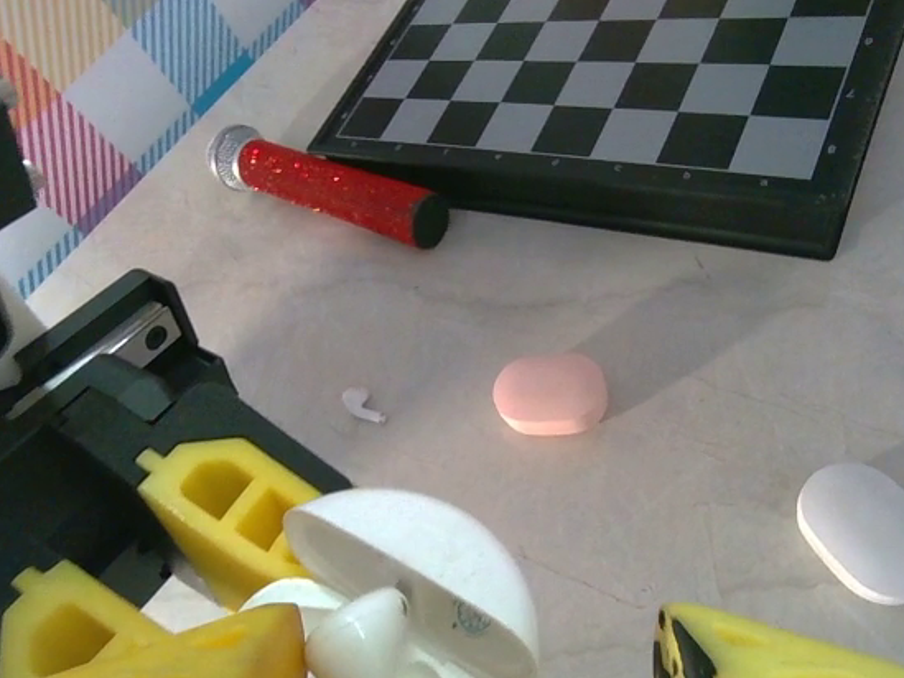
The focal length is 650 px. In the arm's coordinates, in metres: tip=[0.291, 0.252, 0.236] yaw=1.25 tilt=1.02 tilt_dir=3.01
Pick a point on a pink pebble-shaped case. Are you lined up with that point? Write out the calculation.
Pink pebble-shaped case: at (549, 397)
Spot straight below the gripper: (481, 638)
Gap right in the image: about -0.021 m (as if seen from straight overhead; perspective puts the point's pixel right of the landing spot)
Gap up in the image: about 0.150 m
Image right, in the arm's axes = (cos(yaw), sin(yaw)) = (cos(1.25), sin(1.25)) = (0.315, 0.949)
Image up, in the arm's axes = (-sin(yaw), cos(yaw)) = (-0.949, 0.315)
Move = gap right * image right + gap up * image up = -0.021 * (0.315, 0.949) + 0.150 * (-0.949, 0.315) = (-0.149, 0.027) m
Target = tip + move = (0.291, 0.252) + (-0.149, 0.027) = (0.142, 0.279) m
Distance to move = sqrt((-0.149)^2 + 0.027^2) = 0.151 m
Lined up (within 0.02 m)? 0.151 >= 0.02, so no
